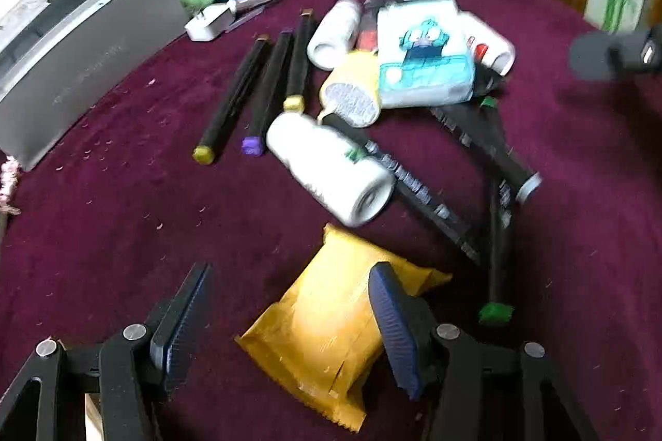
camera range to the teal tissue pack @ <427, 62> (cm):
15.1
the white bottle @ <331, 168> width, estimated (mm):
35
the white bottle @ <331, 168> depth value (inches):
6.0
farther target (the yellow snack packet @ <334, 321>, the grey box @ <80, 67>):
grey box
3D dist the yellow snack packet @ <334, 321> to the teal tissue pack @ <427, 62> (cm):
13.9
